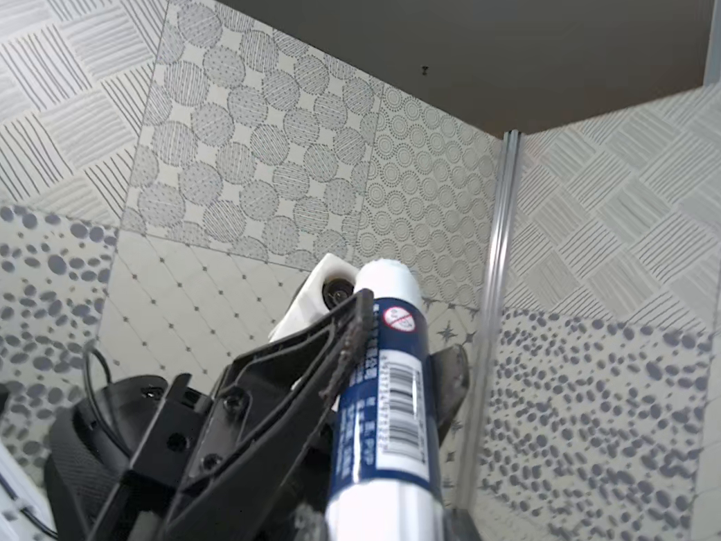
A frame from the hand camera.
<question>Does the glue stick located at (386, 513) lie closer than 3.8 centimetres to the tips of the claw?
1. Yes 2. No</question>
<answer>1</answer>
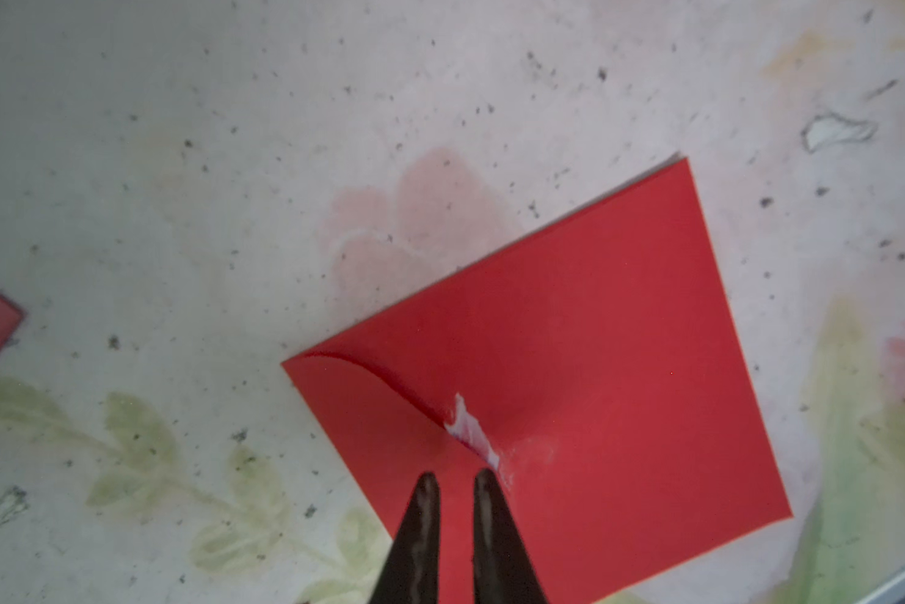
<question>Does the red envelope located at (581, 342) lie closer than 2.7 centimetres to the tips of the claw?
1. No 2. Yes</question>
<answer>1</answer>
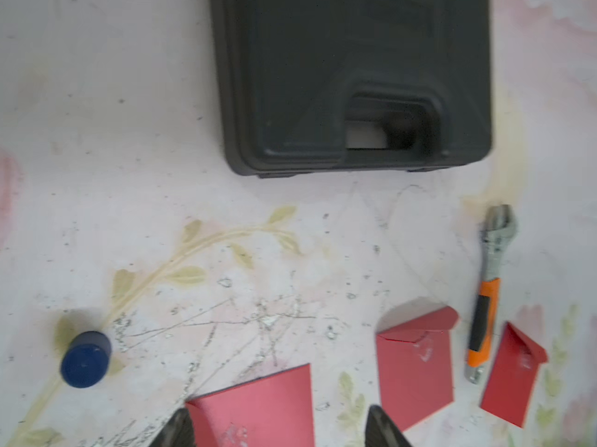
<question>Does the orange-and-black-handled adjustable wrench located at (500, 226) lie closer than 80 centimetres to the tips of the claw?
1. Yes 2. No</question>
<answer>1</answer>
